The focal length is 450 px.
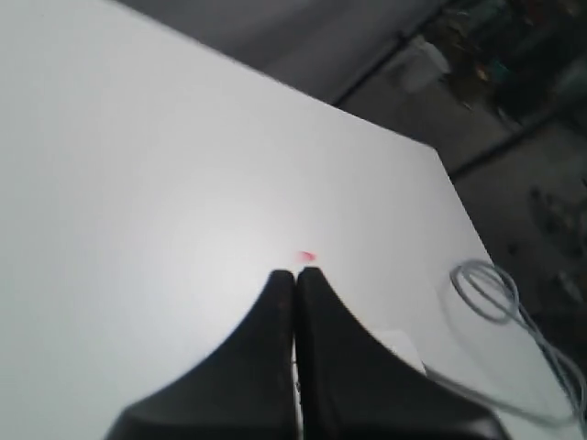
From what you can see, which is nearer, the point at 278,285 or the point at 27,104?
the point at 278,285

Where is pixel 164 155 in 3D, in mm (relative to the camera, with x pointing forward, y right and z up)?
(464, -131, 46)

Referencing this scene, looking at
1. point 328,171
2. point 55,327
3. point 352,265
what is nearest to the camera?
point 55,327

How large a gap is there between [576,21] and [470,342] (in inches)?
125.37

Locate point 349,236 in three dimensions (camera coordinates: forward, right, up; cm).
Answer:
(59.1, 7.6, -4.8)

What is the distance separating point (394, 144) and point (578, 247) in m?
3.173

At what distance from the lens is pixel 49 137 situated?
39.2 centimetres

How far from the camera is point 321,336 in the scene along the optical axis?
0.082m

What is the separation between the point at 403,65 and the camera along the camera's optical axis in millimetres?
3158

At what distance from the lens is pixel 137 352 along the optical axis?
1.110ft

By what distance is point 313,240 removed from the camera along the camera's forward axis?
53.9 centimetres

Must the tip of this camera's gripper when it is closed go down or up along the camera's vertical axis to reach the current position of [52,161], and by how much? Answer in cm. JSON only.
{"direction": "up", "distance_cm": 6.4}

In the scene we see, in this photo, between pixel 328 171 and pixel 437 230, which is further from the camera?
pixel 437 230

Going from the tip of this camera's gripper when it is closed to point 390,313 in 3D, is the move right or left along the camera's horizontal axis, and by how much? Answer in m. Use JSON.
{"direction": "right", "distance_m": 0.119}

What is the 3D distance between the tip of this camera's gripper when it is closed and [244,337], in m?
0.040

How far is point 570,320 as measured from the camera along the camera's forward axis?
255.8cm

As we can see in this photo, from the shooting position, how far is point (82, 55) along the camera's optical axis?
0.467m

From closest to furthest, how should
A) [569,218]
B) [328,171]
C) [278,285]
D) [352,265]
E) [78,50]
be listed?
[278,285] → [78,50] → [352,265] → [328,171] → [569,218]

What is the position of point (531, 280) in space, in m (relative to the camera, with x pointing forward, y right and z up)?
(2.927, 1.539, -0.522)

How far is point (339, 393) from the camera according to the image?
0.062m

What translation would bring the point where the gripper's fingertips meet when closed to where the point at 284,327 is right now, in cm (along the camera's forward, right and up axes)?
(-3.4, -0.3, 0.7)

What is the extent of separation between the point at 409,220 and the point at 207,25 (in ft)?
2.062

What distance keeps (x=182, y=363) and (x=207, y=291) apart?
0.070 meters

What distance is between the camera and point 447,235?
2.543ft

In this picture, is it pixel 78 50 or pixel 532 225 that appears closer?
pixel 78 50

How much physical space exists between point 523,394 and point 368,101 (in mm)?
2348

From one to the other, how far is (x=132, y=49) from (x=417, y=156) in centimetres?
56.9
